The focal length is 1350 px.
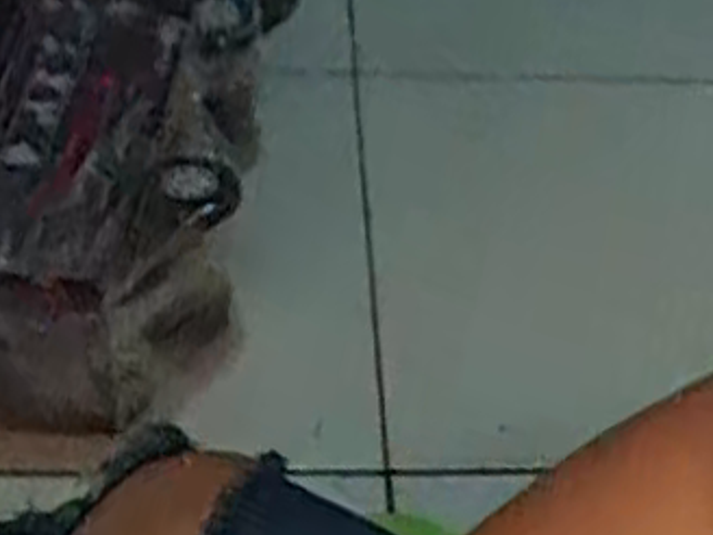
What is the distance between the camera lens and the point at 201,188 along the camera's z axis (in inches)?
28.54

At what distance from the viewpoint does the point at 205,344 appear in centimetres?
72.2

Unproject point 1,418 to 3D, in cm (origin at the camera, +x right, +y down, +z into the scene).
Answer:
(-18.0, 7.7, 69.5)

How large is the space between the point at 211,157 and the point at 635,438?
18.03 inches

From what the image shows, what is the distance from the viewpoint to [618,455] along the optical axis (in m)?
0.317

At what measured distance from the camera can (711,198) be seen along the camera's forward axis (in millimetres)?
639

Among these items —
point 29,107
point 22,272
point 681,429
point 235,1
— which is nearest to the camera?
point 681,429

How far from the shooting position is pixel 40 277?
0.639 m

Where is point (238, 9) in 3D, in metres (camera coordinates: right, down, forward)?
(-0.072, -0.157, 0.845)

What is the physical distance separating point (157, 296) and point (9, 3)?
0.224m

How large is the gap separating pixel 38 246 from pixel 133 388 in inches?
3.58

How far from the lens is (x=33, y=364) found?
26.38 inches

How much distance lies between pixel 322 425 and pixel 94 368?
0.400m

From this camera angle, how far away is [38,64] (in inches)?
30.03

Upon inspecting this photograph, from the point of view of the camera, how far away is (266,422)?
42.47 inches

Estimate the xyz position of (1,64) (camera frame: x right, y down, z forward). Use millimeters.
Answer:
(-192, -109, 755)

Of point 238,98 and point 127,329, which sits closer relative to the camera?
point 127,329

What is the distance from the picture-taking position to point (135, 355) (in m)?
0.684

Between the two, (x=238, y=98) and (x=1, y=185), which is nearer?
(x=1, y=185)

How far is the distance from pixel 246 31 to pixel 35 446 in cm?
29.8

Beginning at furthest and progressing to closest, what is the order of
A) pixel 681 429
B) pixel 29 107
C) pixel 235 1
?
1. pixel 235 1
2. pixel 29 107
3. pixel 681 429

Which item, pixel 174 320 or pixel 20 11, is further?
pixel 20 11

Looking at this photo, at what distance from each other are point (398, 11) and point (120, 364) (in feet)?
1.433
